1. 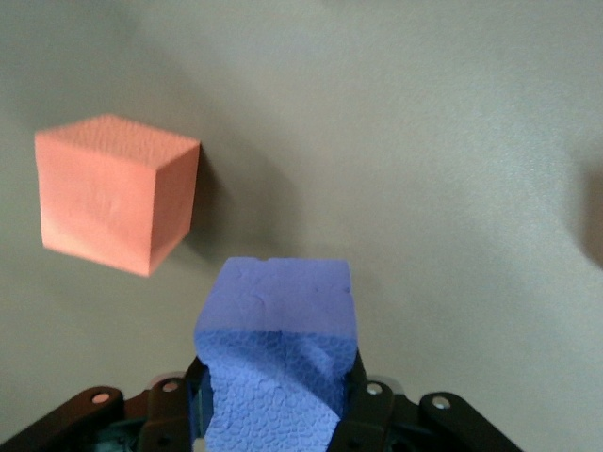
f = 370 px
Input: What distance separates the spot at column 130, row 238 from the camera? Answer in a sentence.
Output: That's 18.7 cm.
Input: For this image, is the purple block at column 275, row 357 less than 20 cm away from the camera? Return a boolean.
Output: True
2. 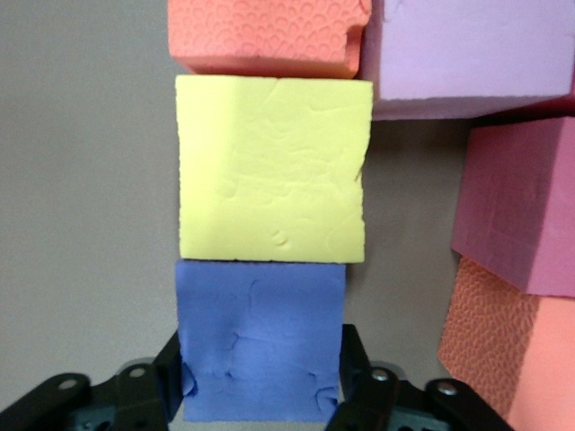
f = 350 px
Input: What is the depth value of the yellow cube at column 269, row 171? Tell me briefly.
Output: 11.2 cm or so.
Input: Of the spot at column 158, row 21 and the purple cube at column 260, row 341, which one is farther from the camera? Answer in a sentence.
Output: The spot at column 158, row 21 lies farther out.
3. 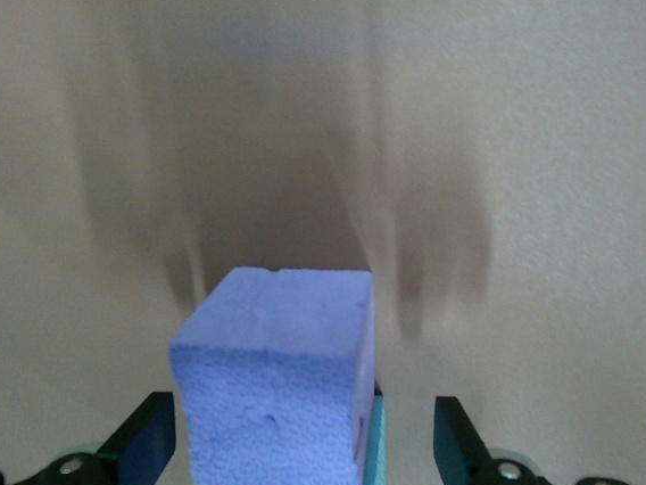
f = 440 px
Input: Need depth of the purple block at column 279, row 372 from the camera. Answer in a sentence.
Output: The depth is 12.3 cm.
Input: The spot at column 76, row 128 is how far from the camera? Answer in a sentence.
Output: The depth is 18.2 cm.
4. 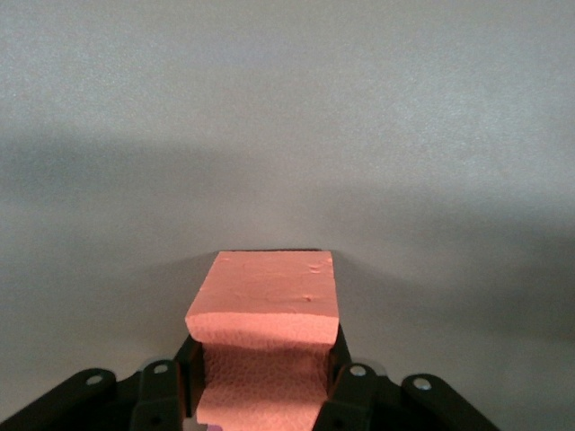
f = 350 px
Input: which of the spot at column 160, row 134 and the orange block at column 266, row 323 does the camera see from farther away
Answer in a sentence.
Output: My answer is the spot at column 160, row 134.
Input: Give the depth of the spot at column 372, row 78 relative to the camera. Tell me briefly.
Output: Approximately 17.3 cm.
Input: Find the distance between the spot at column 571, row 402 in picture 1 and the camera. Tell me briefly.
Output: Approximately 27.5 cm.
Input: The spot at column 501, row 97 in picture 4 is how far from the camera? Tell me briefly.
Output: 17.7 cm or so.
